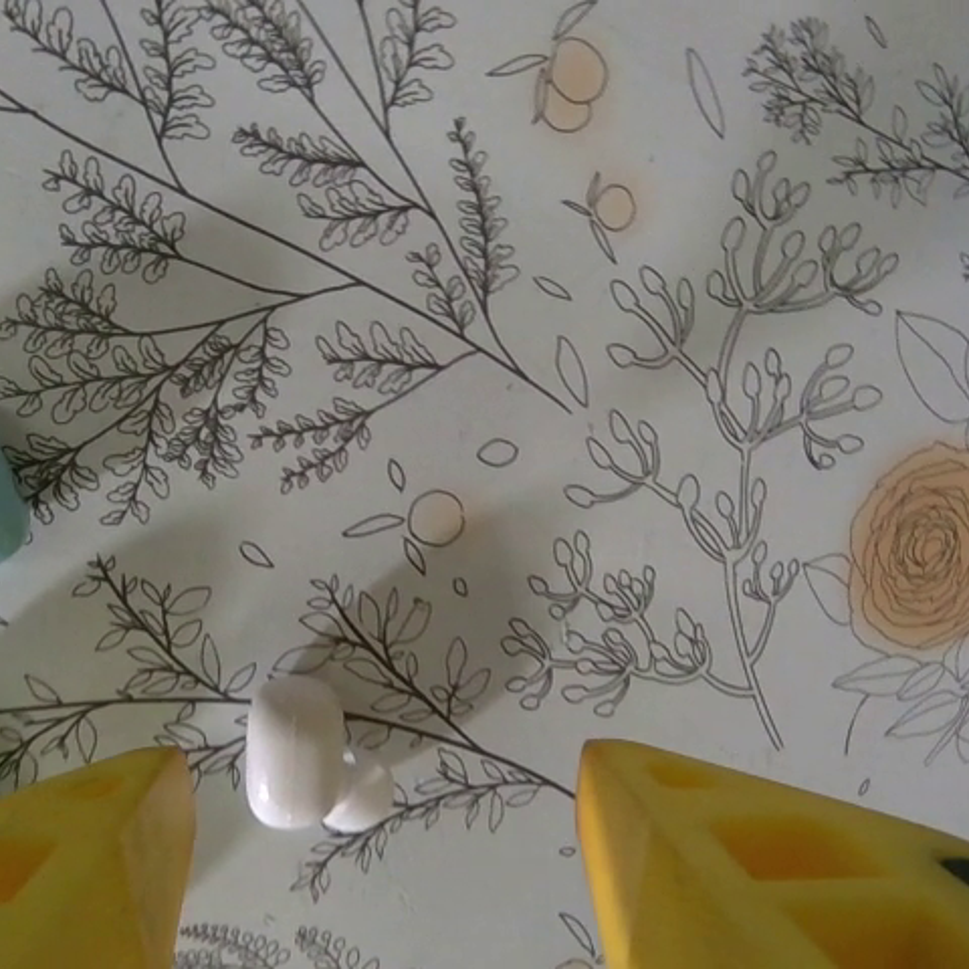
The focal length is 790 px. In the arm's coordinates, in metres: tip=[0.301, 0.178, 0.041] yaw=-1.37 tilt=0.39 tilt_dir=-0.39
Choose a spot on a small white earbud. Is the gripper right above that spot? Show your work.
Small white earbud: at (295, 749)
Where the gripper would land: (354, 717)
Offset right in the image ≈ -0.010 m
Offset up in the image ≈ -0.002 m
Image right, in the arm's axes = (cos(yaw), sin(yaw)) = (cos(-1.37), sin(-1.37)) = (0.199, -0.980)
Image up, in the arm's axes = (-sin(yaw), cos(yaw)) = (0.980, 0.199)
Move = offset right · image right + offset up · image up = -0.010 · (0.199, -0.980) + (-0.002) · (0.980, 0.199) = (-0.004, 0.009) m
Goal = tip + move = (0.301, 0.178) + (-0.004, 0.009) = (0.297, 0.187) m
Distance to move = √((-0.004)² + 0.009²) = 0.010 m
Lined up (within 0.02 m)? 0.010 < 0.02, so yes
